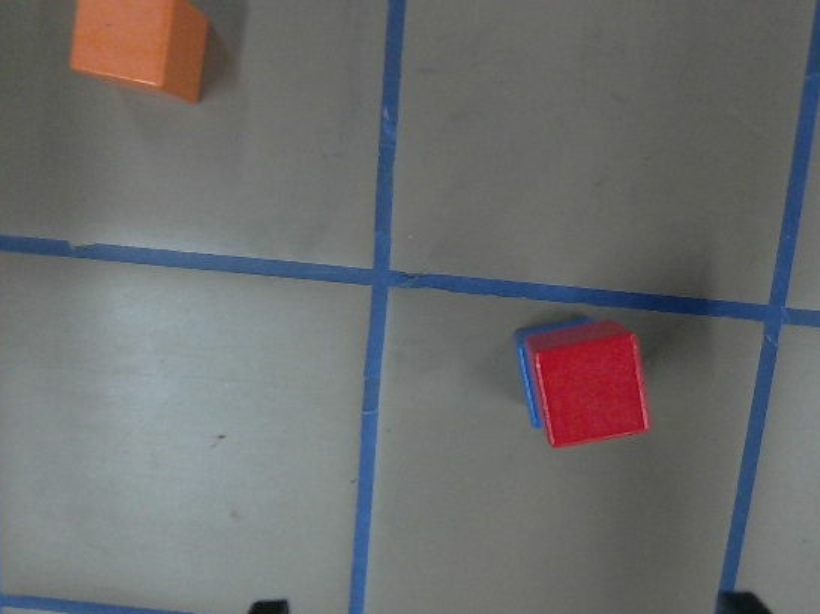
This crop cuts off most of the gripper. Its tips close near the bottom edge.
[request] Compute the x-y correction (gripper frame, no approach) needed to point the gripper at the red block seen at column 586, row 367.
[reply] 5.3 centimetres to the right, 3.5 centimetres up
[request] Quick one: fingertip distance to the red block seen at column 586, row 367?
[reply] about 18.6 centimetres
